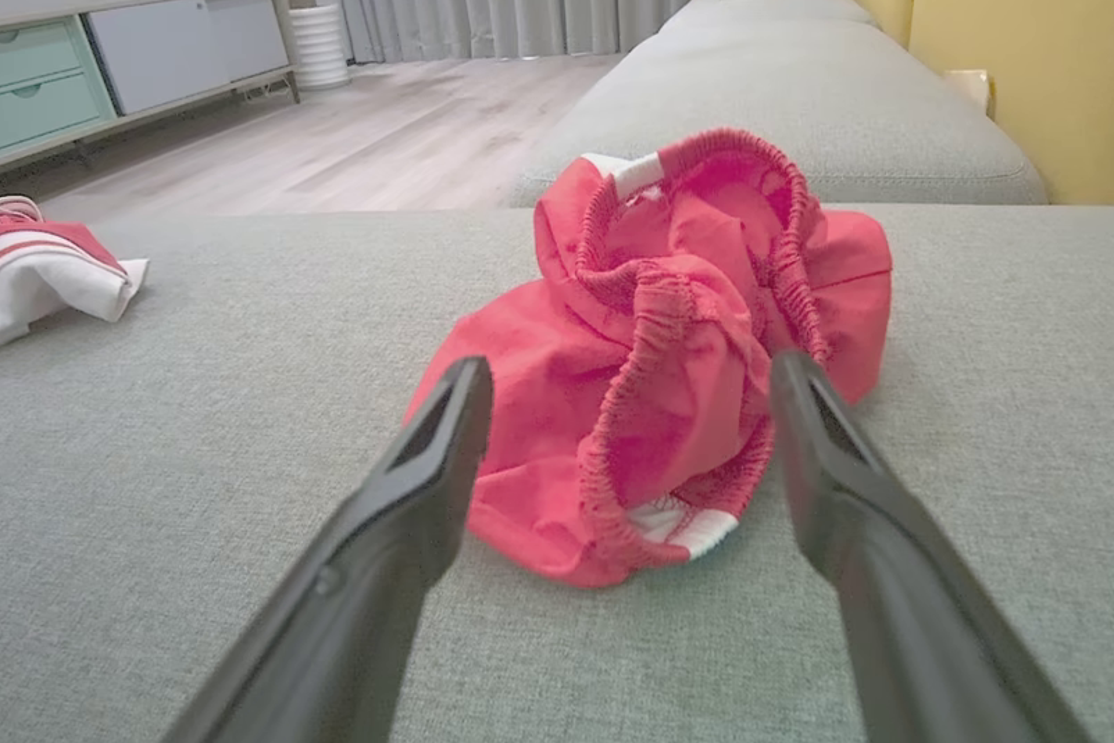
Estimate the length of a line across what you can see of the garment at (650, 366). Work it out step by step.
Real span ≈ 16.3 cm
Edges: (510, 557), (796, 170)
Apparent span = sqrt((796 - 510)^2 + (557 - 170)^2) = 481 px
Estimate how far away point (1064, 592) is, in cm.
19.6
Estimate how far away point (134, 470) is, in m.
0.270
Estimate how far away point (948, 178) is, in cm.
65.6
